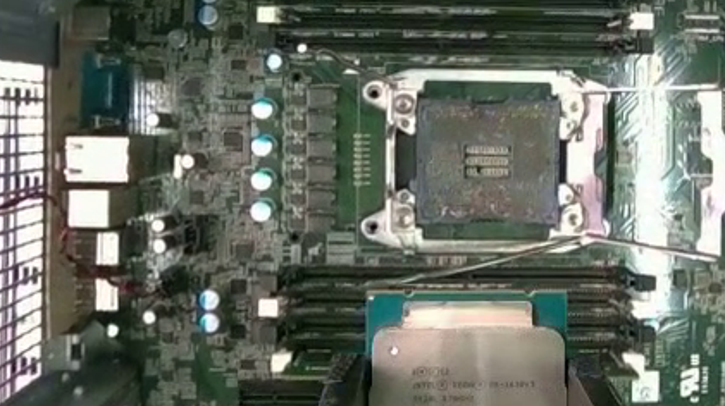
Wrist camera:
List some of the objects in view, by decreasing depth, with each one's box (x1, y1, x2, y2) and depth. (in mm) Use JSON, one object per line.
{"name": "black memory slot", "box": [276, 31, 653, 58], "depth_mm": 285}
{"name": "metal CPU socket", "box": [415, 98, 560, 227], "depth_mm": 283}
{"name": "black memory slot", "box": [277, 263, 654, 291], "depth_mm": 283}
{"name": "black memory slot", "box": [281, 12, 627, 38], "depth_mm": 278}
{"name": "black memory slot", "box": [281, 280, 629, 306], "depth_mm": 278}
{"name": "black memory slot", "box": [279, 320, 649, 353], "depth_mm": 273}

